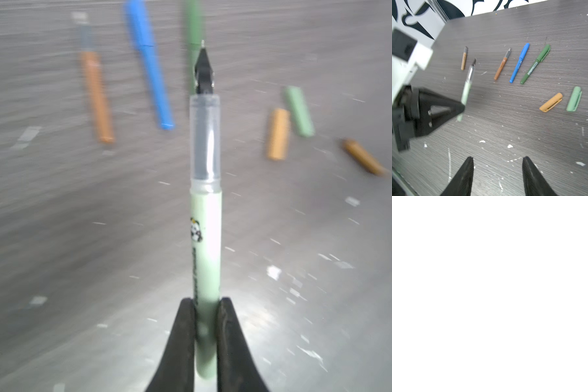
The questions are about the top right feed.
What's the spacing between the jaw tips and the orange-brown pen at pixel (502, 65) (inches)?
It's 12.1in.
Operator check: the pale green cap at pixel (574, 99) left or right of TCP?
Right, as far as I can tell.
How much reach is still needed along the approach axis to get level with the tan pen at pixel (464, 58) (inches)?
Approximately 16.3in.
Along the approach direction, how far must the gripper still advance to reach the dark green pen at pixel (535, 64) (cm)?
Something like 25.8cm.
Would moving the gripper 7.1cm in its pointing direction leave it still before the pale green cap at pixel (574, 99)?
yes
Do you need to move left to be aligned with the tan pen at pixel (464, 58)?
yes
